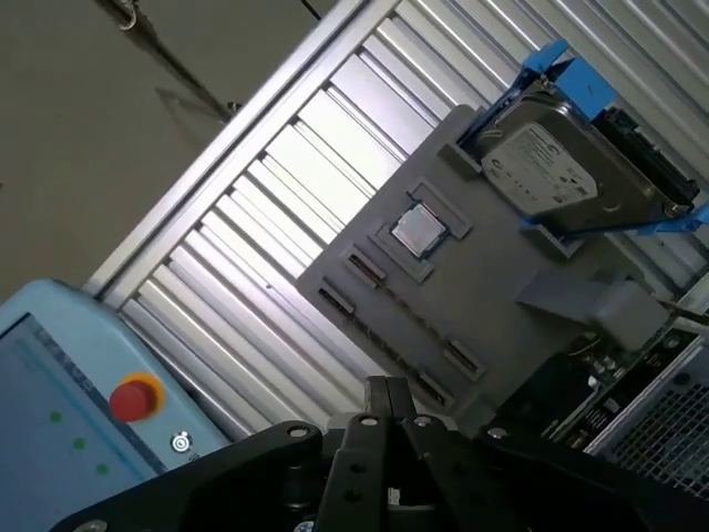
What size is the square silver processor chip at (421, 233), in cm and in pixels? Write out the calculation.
True span ≈ 3.6 cm
Endpoints: (403, 215), (435, 247)
Apparent span = √((435 − 403)² + (247 − 215)²) = 45 px
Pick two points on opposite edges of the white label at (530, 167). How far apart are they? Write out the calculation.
True span ≈ 5.9 cm
Endpoints: (504, 140), (565, 205)
Apparent span = √((565 − 504)² + (205 − 140)²) = 89 px
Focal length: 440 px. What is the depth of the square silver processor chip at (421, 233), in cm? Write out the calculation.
Distance = focal length × true span / apparent span = 440 × 3.6 / 45 = 35.2 cm
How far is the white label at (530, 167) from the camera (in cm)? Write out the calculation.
Distance = focal length × true span / apparent span = 440 × 5.9 / 89 = 29.2 cm
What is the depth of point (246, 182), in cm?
36.4
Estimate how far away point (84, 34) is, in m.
1.114
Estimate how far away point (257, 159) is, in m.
0.363
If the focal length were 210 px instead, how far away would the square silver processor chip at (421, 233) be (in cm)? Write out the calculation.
Distance = focal length × true span / apparent span = 210 × 3.6 / 45 = 16.8 cm
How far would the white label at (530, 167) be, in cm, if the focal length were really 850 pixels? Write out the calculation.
Distance = focal length × true span / apparent span = 850 × 5.9 / 89 = 56.3 cm
